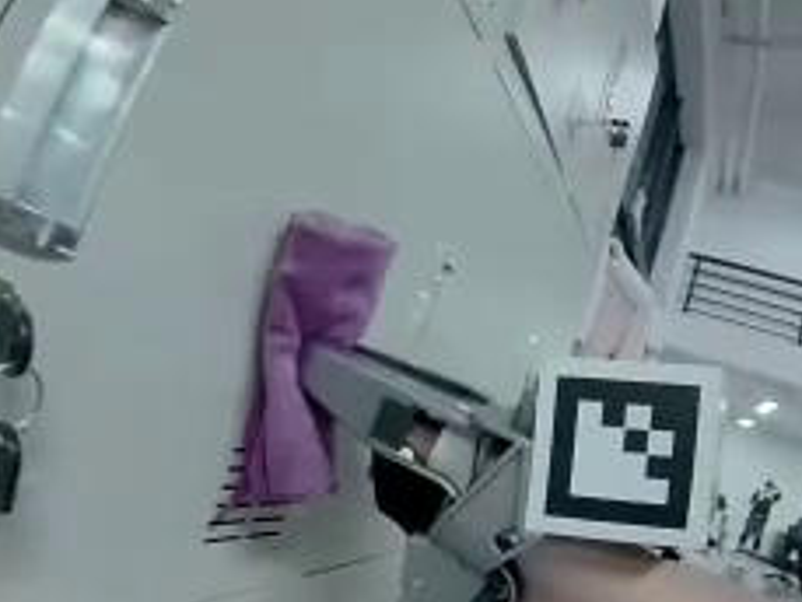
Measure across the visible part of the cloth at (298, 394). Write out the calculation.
Physical size ≈ 14.4 cm
Endpoints: (271, 503), (342, 222)
Size in pixels = √((342 - 271)² + (503 - 222)²) = 290 px
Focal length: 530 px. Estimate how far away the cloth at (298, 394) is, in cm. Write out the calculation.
Depth = focal length × physical size / size in pixels = 530 × 14.4 / 290 = 26.3 cm
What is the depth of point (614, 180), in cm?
81.1
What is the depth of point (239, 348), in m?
0.260
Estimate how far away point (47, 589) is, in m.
0.202
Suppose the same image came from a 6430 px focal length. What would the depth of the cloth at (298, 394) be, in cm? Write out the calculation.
Depth = focal length × physical size / size in pixels = 6430 × 14.4 / 290 = 319.3 cm
